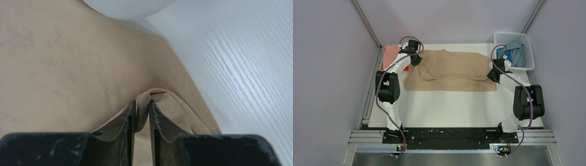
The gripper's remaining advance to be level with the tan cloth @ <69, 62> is 0.082 m.
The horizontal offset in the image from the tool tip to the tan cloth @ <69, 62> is 0.107 m left.
